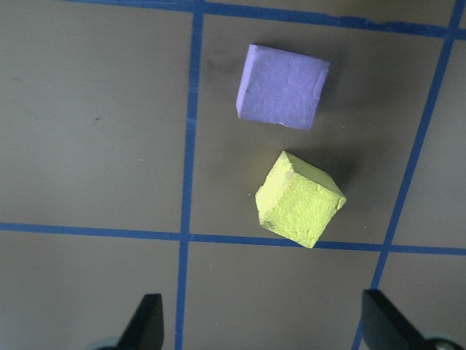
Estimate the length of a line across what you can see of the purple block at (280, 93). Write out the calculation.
Physical span ≈ 5.8 cm
Edge pixels: (274, 123), (289, 52)
Span in pixels = sqrt((289 - 274)^2 + (123 - 52)^2) = 73 px
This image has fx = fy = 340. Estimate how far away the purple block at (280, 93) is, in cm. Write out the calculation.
Depth = focal length * physical span / span in pixels = 340 * 5.8 / 73 = 27.0 cm
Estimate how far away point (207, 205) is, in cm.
38.0
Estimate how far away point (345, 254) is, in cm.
41.2
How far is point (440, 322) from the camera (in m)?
0.46
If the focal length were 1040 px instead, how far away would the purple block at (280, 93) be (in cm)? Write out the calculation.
Depth = focal length * physical span / span in pixels = 1040 * 5.8 / 73 = 82.6 cm
